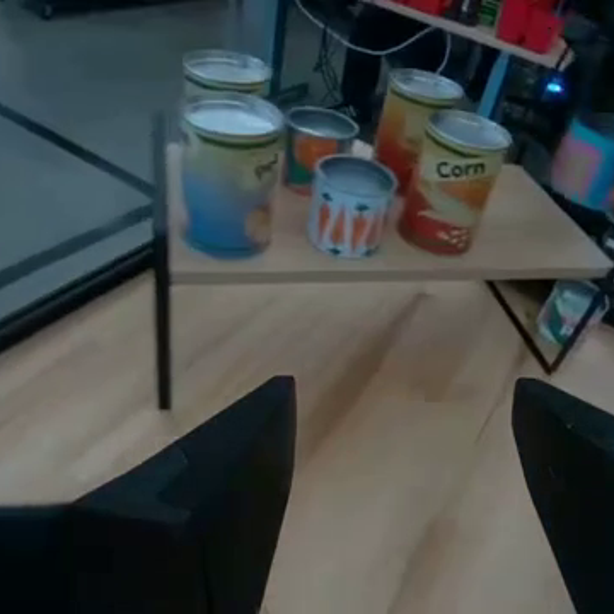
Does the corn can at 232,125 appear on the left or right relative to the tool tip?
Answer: Left.
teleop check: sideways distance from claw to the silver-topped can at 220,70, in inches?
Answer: 4.8 inches to the left.
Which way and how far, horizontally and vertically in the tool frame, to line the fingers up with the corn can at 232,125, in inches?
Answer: 3.8 inches to the left and 1.9 inches up.
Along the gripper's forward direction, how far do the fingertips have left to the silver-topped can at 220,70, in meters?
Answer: 0.366 meters.
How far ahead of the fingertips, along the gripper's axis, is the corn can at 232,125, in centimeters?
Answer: 28.0 centimeters.
